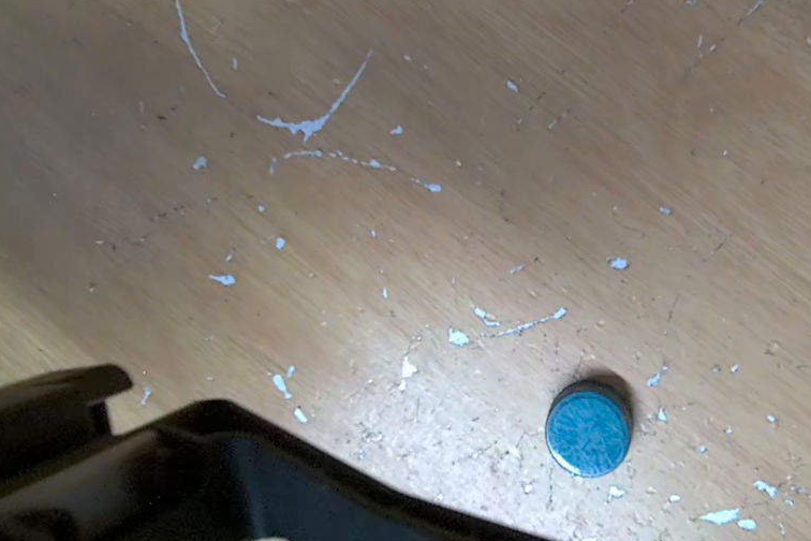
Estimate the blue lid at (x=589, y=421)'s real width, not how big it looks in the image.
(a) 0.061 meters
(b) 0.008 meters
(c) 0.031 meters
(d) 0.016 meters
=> (c)
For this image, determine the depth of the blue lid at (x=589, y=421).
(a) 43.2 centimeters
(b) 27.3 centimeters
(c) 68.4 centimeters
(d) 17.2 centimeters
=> (b)
